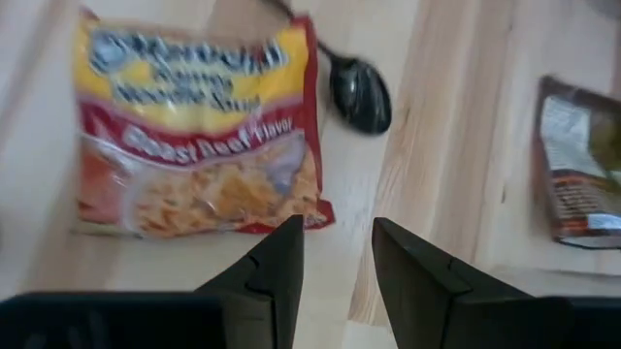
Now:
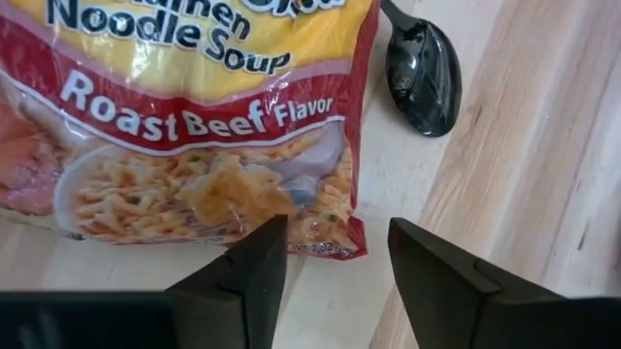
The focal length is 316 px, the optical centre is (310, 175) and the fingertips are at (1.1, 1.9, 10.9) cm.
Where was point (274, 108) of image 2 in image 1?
[255, 131]
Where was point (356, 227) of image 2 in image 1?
[325, 204]
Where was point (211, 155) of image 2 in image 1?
[218, 168]
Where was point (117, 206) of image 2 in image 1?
[163, 208]
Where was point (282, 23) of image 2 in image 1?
[253, 80]
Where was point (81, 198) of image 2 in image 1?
[139, 207]
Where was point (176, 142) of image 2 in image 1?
[197, 162]
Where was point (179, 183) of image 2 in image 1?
[200, 188]
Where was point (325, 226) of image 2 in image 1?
[301, 205]
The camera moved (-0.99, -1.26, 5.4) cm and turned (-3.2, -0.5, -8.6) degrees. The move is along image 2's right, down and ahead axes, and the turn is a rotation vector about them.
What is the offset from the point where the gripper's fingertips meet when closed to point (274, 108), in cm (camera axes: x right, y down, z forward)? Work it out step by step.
Same point in image 1: (255, 131)
Lens distortion: small
With the camera's turn undone = (255, 131) rotated by (3.2, 0.5, 8.6) degrees = (266, 105)
Disparity in x = 266 - 274 = -8 px, too small to triangulate
Depth ≈ 9.2 cm
Right of the camera = (x - centre x) · depth / focal length = (274 - 310) · 9.2 / 316 = -1.0 cm
Down from the camera = (y - centre y) · depth / focal length = (108 - 175) · 9.2 / 316 = -2.0 cm
From the fingertips = (right, down, depth) - fingertips = (-1.0, -2.0, 9.2) - (1.1, 1.9, 10.9) = (-2.1, -3.9, -1.7) cm
Between the fingers? no
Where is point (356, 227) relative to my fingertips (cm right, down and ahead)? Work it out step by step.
Same point in image 1: (325, 204)
Lens distortion: small
With the camera's turn undone = (325, 204) rotated by (3.2, 0.5, 8.6) degrees = (325, 188)
Disparity in y = 188 - 227 = -39 px
Pixels from centre = 188 - 175 = 13 px
Depth = (focal length · move down - pixels from centre · move ahead) / disparity = (316 · (-1.26) - 13 · 5.4) / (-39) = (-398.16 - 70.2) / (-39) = -468.36 / (-39) = 12.0 cm
Right of the camera = (x - centre x) · depth / focal length = (356 - 310) · 12.0 / 316 = 1.7 cm
Down from the camera = (y - centre y) · depth / focal length = (227 - 175) · 12.0 / 316 = 2.0 cm
From the fingertips = (right, down, depth) - fingertips = (1.7, 2.0, 12.0) - (1.1, 1.9, 10.9) = (0.6, 0.1, 1.1) cm
Between the fingers? maybe
